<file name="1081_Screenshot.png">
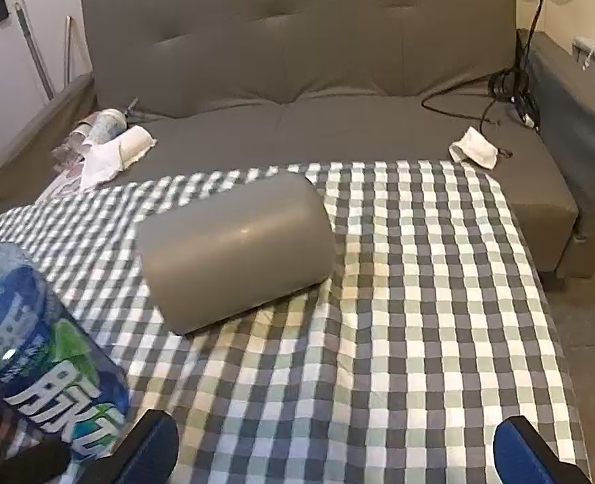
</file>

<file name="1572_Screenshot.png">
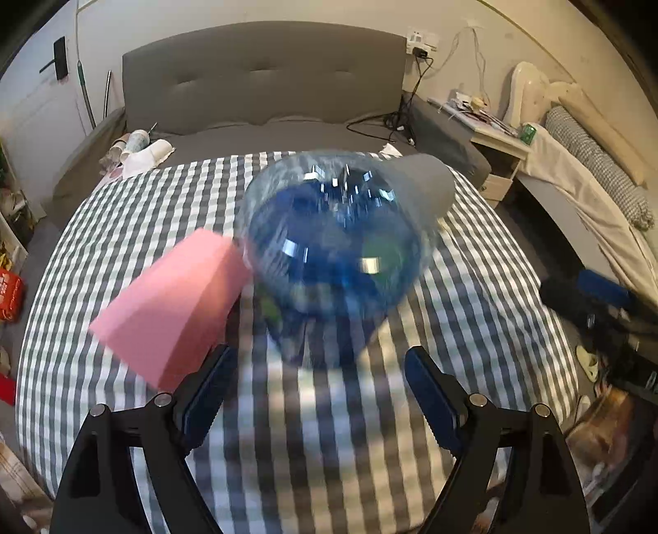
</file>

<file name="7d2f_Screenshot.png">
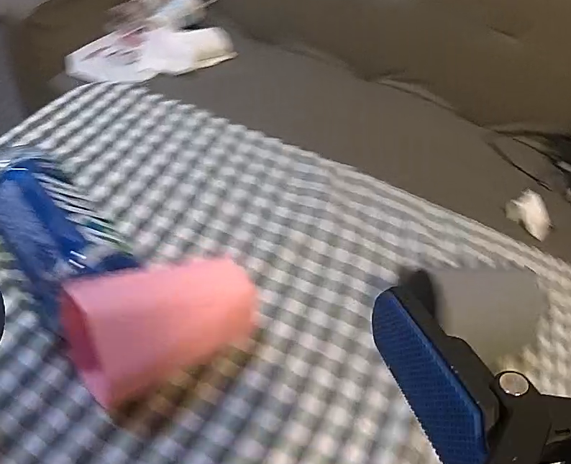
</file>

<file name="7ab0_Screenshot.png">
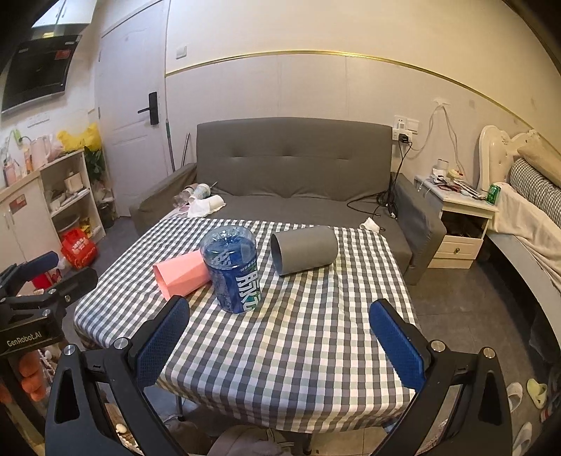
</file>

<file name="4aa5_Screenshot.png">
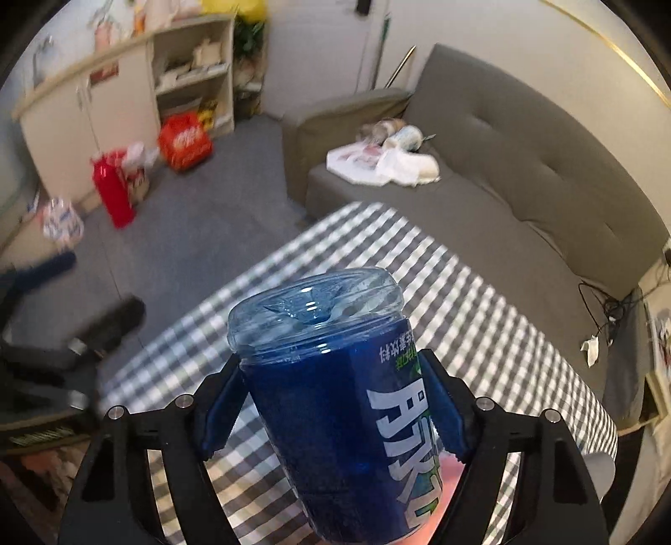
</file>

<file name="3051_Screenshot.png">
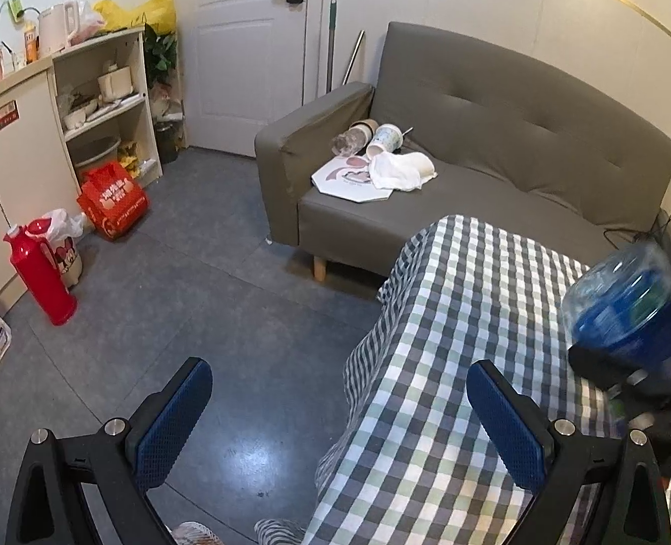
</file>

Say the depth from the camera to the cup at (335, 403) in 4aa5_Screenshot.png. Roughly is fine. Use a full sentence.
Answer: The scene depth at the cup at (335, 403) in 4aa5_Screenshot.png is 73 mm.
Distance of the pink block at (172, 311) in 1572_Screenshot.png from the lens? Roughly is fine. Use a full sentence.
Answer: By my estimate, the pink block at (172, 311) in 1572_Screenshot.png is 107 mm from the camera.
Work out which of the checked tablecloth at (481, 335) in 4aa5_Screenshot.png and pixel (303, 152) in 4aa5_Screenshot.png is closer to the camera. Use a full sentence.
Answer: Looking at the checked tablecloth at (481, 335) in 4aa5_Screenshot.png and pixel (303, 152) in 4aa5_Screenshot.png, what sits nearer the lens is the checked tablecloth at (481, 335) in 4aa5_Screenshot.png.
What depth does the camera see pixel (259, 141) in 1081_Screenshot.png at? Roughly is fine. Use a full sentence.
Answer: By my estimate, pixel (259, 141) in 1081_Screenshot.png is 874 mm from the camera.
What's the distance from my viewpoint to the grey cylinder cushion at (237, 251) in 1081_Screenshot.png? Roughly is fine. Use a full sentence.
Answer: The camera sees the grey cylinder cushion at (237, 251) in 1081_Screenshot.png at a depth of 212 mm.
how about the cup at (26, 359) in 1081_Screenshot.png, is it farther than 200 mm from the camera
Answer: Nope
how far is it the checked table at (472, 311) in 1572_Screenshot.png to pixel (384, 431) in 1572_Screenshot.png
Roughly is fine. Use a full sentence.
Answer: distance from the checked table at (472, 311) in 1572_Screenshot.png to pixel (384, 431) in 1572_Screenshot.png is roughly 122 mm
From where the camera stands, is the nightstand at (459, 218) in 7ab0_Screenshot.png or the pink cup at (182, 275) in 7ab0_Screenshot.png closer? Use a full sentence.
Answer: Between the pink cup at (182, 275) in 7ab0_Screenshot.png and the nightstand at (459, 218) in 7ab0_Screenshot.png, the nearer to the camera turns out to be the pink cup.
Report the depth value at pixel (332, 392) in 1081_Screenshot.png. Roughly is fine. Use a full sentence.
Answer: The range from the camera to pixel (332, 392) in 1081_Screenshot.png is 193 mm.
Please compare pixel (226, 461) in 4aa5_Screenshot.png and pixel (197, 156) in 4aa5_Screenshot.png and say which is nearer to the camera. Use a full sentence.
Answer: Measured from the camera, the closer of pixel (226, 461) in 4aa5_Screenshot.png and pixel (197, 156) in 4aa5_Screenshot.png is pixel (226, 461) in 4aa5_Screenshot.png.
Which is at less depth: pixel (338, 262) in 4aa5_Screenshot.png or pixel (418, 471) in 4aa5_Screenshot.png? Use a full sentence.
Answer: Between pixel (418, 471) in 4aa5_Screenshot.png and pixel (338, 262) in 4aa5_Screenshot.png, the nearer to the camera turns out to be pixel (418, 471) in 4aa5_Screenshot.png.
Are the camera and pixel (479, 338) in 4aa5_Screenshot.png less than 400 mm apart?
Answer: Yep
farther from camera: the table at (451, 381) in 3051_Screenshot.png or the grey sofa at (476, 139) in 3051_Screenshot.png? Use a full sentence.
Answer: Of the table at (451, 381) in 3051_Screenshot.png and the grey sofa at (476, 139) in 3051_Screenshot.png, the camera is farther from the grey sofa.
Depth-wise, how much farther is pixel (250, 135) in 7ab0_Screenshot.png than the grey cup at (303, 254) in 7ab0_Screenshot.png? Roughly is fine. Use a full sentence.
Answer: Pixel (250, 135) in 7ab0_Screenshot.png is more remote from the camera than the grey cup at (303, 254) in 7ab0_Screenshot.png by 797 mm.
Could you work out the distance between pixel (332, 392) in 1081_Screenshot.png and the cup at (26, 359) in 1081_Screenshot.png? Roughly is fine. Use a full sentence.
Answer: A string stretched from pixel (332, 392) in 1081_Screenshot.png to the cup at (26, 359) in 1081_Screenshot.png would measure 144 mm.
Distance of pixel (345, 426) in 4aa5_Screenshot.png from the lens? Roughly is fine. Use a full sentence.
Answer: Looking through the camera, pixel (345, 426) in 4aa5_Screenshot.png is about 73 mm away.
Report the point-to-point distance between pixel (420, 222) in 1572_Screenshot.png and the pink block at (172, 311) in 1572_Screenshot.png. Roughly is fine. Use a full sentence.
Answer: Measured point to point, pixel (420, 222) in 1572_Screenshot.png and the pink block at (172, 311) in 1572_Screenshot.png are 115 mm apart.
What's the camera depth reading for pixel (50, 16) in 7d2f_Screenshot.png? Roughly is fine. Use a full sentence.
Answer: The scene depth at pixel (50, 16) in 7d2f_Screenshot.png is 725 mm.
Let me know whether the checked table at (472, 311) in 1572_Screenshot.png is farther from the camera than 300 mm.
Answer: Nope
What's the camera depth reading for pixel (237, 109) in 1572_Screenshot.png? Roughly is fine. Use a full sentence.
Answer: The distance from the camera to pixel (237, 109) in 1572_Screenshot.png is 766 mm.
